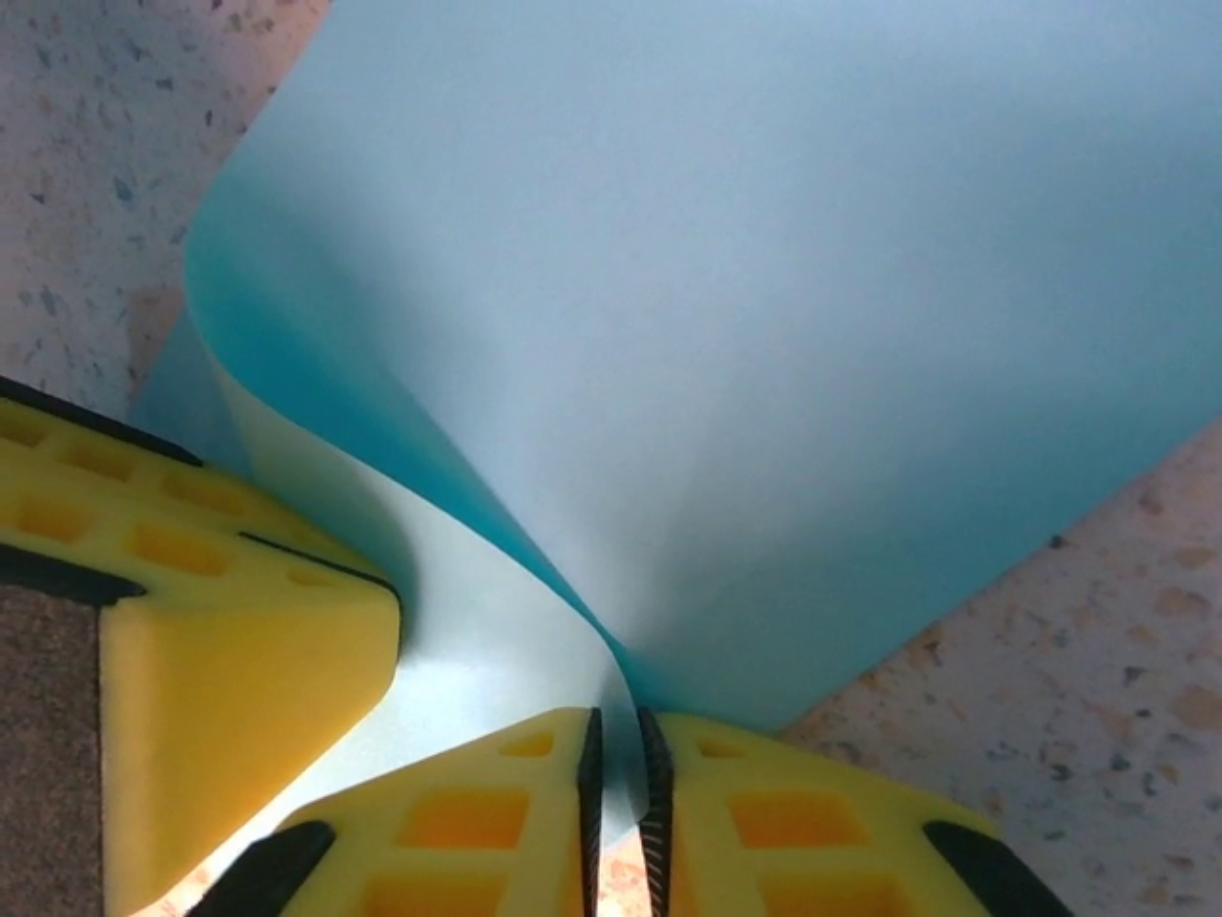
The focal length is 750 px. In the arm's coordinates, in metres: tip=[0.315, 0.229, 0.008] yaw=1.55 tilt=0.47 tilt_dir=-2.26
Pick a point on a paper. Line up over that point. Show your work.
Paper: at (766, 314)
Spot straight below the gripper: (624, 743)
Gap right in the picture ≈ 0.017 m
Gap up in the picture ≈ 0.052 m
Picture right, in the arm's axes = (cos(yaw), sin(yaw)) = (cos(1.55), sin(1.55)) = (0.021, 1.000)
Picture up, in the arm's axes = (-sin(yaw), cos(yaw)) = (-1.000, 0.021)
Move = gap right * picture right + gap up * picture up = 0.017 * (0.021, 1.000) + 0.052 * (-1.000, 0.021) = (-0.052, 0.018) m
Goal = tip + move = (0.315, 0.229) + (-0.052, 0.018) = (0.263, 0.247) m
Length of the move = sqrt((-0.052)^2 + 0.018^2) = 0.055 m
Lined up already (within 0.02 m)? 0.055 >= 0.02, so no
